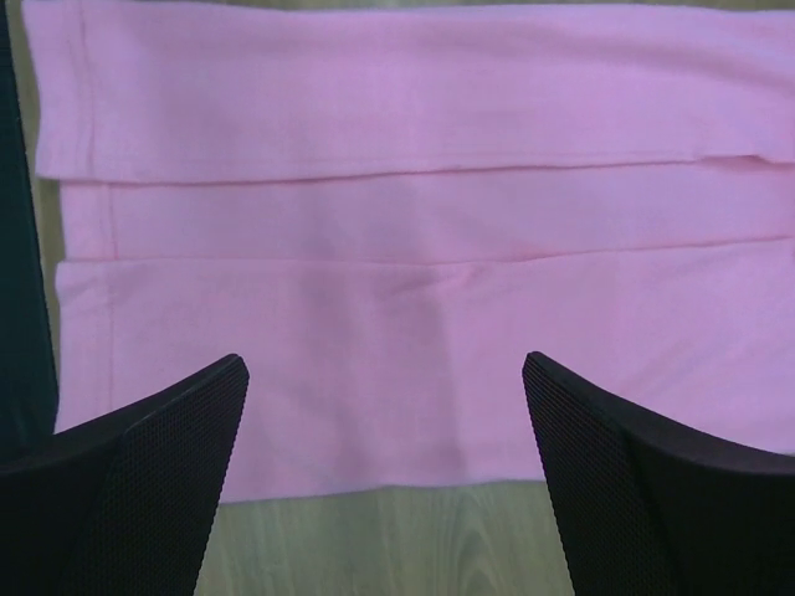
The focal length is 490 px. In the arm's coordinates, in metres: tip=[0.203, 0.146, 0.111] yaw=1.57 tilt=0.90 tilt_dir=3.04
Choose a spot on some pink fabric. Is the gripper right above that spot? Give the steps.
Pink fabric: pixel (379, 205)
Going straight down, the gripper lands at: (368, 344)
Error right in the picture ≈ 0.007 m
Error up in the picture ≈ 0.069 m
Picture right, in the arm's axes = (cos(yaw), sin(yaw)) = (cos(1.57), sin(1.57)) = (0.001, 1.000)
Picture up, in the arm's axes = (-sin(yaw), cos(yaw)) = (-1.000, 0.001)
Move = error right × picture right + error up × picture up = 0.007 × (0.001, 1.000) + 0.069 × (-1.000, 0.001) = (-0.069, 0.007) m
Target = tip + move = (0.203, 0.146) + (-0.069, 0.007) = (0.134, 0.153) m
Distance to move = √((-0.069)² + 0.007²) = 0.069 m
Lined up (within 0.02 m)? 0.069 ≥ 0.02, so no
